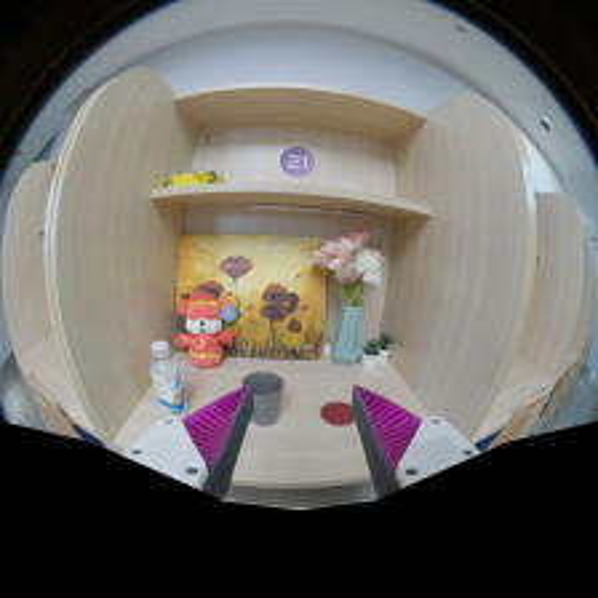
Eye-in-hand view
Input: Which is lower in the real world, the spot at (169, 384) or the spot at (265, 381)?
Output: The spot at (265, 381).
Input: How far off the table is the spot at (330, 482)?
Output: 0 mm.
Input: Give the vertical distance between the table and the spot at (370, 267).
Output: 330 mm.
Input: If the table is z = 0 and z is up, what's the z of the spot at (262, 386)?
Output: 70 mm.
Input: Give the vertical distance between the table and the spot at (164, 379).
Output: 116 mm.
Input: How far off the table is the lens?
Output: 393 mm.
